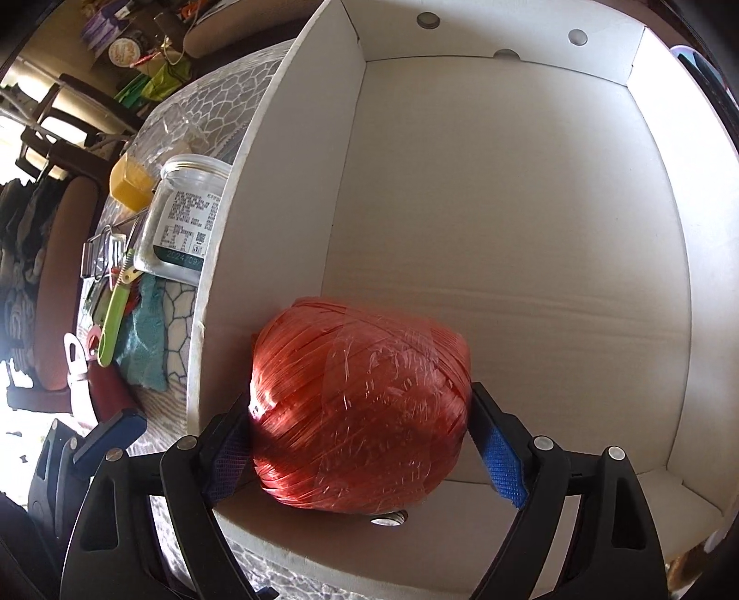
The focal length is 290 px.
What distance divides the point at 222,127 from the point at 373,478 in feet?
1.257

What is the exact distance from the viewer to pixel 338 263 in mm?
196

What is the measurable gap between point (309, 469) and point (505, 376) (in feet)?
0.422

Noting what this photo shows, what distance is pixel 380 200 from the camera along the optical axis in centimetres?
19.5

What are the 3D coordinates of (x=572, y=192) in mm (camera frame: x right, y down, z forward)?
(153, -84, 153)

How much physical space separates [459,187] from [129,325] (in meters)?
0.367

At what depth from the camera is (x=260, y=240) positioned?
0.418 feet

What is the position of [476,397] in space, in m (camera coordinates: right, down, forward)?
(0.043, 0.035, 0.098)

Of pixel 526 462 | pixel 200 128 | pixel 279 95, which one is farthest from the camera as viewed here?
pixel 200 128

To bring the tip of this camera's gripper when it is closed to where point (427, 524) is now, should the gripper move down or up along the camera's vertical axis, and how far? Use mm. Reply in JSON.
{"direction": "down", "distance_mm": 70}

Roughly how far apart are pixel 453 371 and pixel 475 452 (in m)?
0.096

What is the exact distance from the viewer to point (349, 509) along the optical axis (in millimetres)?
88

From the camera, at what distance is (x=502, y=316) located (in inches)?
6.37

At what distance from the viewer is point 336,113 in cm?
18.1

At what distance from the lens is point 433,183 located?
0.607 ft

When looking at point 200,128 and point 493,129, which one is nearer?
point 493,129

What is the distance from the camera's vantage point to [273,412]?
0.088m

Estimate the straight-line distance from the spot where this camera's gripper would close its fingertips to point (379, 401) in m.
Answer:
0.045

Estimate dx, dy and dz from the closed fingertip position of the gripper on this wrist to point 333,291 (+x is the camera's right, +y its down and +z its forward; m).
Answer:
(-0.021, -0.047, 0.065)

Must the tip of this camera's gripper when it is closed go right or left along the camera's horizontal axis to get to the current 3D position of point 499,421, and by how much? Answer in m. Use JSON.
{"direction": "right", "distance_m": 0.044}

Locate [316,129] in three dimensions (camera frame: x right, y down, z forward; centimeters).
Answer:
(-3.1, -11.7, 16.0)

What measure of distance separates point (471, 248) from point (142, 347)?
1.027 ft

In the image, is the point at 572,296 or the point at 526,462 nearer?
the point at 526,462

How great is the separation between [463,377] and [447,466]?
0.036 meters

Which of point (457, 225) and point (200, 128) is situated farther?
point (200, 128)

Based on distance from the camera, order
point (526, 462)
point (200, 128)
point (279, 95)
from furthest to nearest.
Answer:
point (200, 128) → point (279, 95) → point (526, 462)

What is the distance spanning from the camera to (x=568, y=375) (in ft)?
0.471
